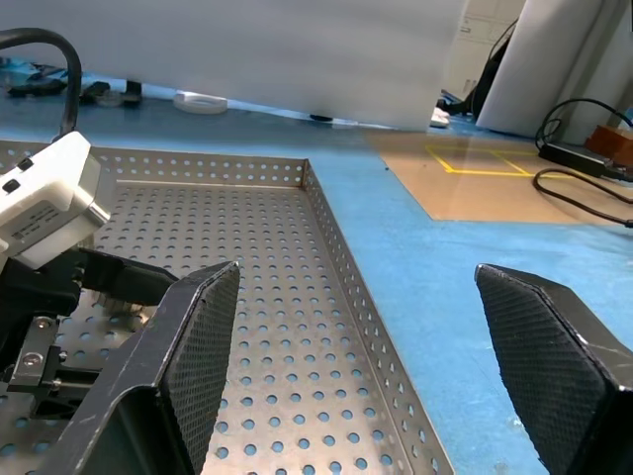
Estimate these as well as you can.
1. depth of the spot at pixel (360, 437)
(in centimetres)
The camera sees the spot at pixel (360, 437) at a depth of 22.5 cm.
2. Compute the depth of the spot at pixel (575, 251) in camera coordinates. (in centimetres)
The camera is separated from the spot at pixel (575, 251) by 45.8 cm.
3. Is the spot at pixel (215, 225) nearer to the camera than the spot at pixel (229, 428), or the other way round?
Measured from the camera, the closer of the spot at pixel (229, 428) and the spot at pixel (215, 225) is the spot at pixel (229, 428).
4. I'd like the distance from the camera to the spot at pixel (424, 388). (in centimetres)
The z-distance from the camera to the spot at pixel (424, 388) is 26.0 cm.
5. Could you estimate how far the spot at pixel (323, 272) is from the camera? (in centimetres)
The z-distance from the camera to the spot at pixel (323, 272) is 35.3 cm.
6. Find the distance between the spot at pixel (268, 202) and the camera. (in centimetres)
The spot at pixel (268, 202) lies at roughly 45.6 cm from the camera.
